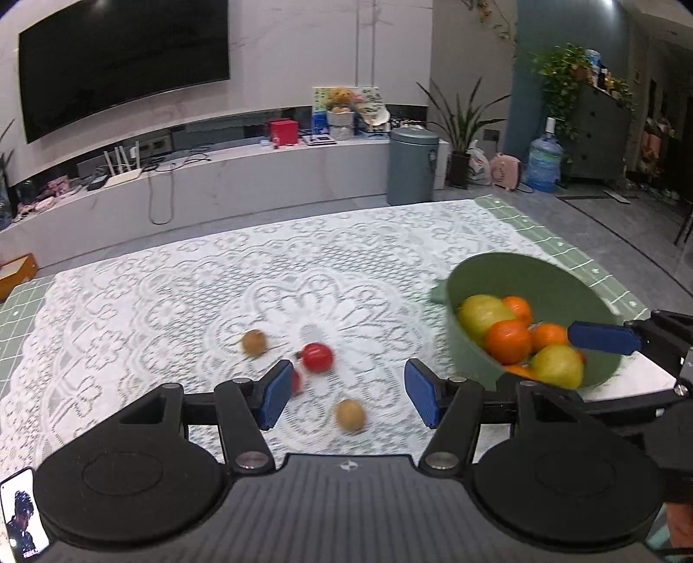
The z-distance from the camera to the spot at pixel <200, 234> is 141.3 centimetres.
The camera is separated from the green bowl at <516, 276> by 34.7 centimetres.
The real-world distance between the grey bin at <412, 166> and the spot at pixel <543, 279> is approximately 129.4 centimetres.
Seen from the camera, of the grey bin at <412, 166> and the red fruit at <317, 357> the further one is the grey bin.
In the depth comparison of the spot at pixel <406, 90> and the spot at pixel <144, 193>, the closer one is the spot at pixel <144, 193>.
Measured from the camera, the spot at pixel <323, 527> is 4.3 centimetres away.
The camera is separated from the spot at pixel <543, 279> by 33.7 centimetres.
